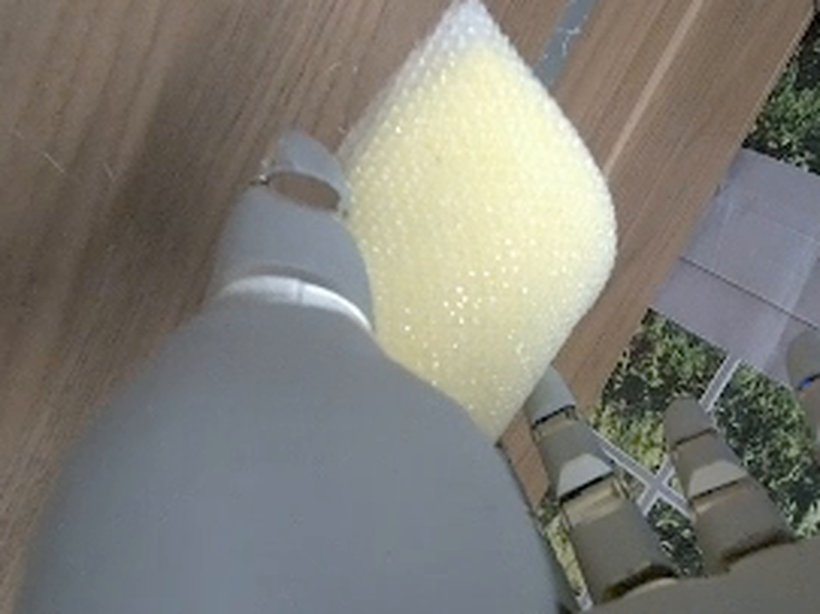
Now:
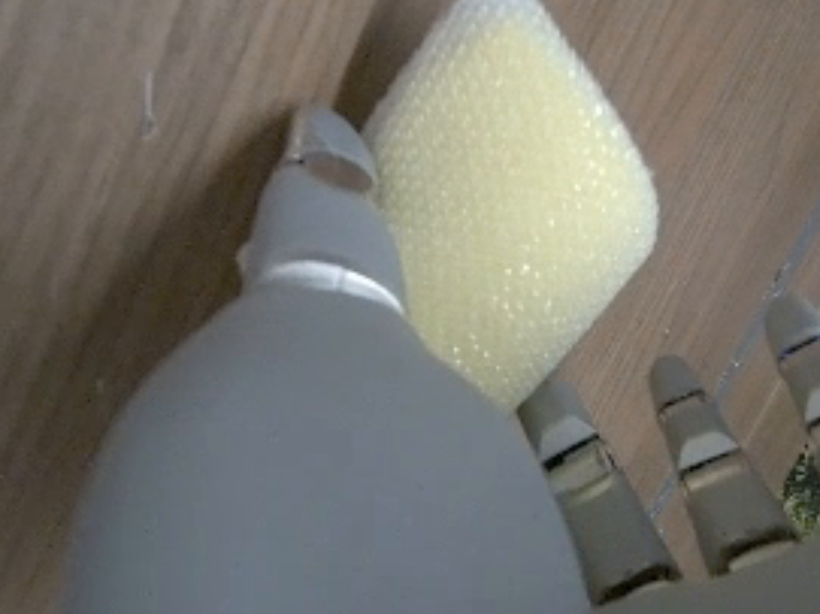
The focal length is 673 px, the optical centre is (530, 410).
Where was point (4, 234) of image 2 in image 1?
out of view
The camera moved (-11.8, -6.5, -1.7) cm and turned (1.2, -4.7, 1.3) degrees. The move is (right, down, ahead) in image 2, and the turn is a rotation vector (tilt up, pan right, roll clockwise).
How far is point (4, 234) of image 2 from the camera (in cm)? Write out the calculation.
Same point in image 1: out of view, so can't triangulate
Depth by eye ≈ 10.9 cm
